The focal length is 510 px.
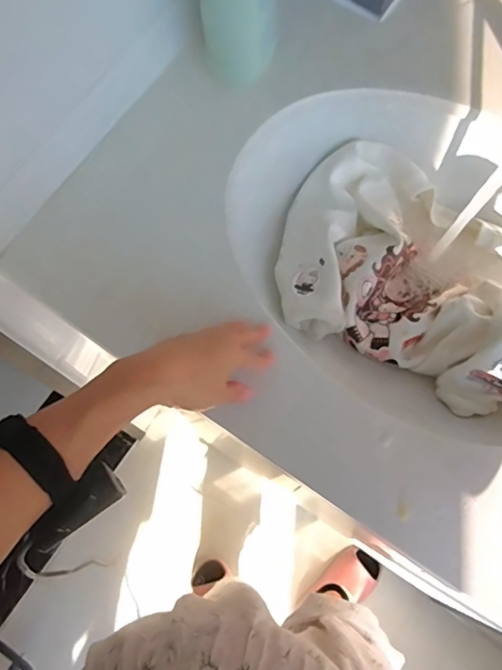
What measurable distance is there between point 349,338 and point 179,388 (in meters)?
0.31

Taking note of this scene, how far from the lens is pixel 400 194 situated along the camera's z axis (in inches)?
27.39

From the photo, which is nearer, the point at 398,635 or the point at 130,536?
the point at 398,635

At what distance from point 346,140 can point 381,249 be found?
0.15m

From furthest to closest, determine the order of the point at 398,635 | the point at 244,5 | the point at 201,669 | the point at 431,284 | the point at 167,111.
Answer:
the point at 398,635 → the point at 431,284 → the point at 167,111 → the point at 244,5 → the point at 201,669

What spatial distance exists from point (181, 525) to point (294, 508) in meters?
0.28

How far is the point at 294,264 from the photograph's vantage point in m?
0.62

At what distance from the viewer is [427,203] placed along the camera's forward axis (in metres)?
0.68

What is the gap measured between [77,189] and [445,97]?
424 millimetres

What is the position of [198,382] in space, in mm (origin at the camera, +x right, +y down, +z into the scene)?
(-40, 37, 388)

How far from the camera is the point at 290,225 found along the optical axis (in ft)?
2.22

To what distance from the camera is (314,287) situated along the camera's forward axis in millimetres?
592

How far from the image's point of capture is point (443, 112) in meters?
0.62

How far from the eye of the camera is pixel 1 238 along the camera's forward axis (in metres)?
0.55

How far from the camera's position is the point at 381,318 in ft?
2.06

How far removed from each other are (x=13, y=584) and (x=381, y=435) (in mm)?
1114

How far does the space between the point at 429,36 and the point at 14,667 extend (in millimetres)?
1380

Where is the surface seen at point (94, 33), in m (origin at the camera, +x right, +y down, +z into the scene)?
(-0.147, -0.280, 0.530)

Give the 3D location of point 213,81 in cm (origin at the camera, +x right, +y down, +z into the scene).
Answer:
(-3.9, -26.4, 58.2)

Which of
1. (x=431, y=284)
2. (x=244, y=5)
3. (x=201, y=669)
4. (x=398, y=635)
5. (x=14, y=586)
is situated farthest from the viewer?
(x=14, y=586)

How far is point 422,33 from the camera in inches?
25.09

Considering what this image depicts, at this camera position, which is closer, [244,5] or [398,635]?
[244,5]

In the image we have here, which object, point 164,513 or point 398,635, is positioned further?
point 164,513
